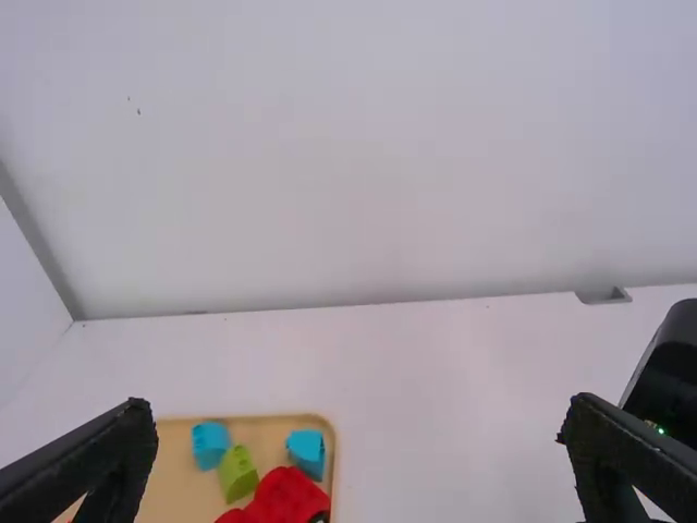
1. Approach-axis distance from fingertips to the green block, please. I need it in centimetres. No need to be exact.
18 centimeters.
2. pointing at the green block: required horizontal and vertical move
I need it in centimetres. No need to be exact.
Left by 10 centimeters, then down by 25 centimeters.
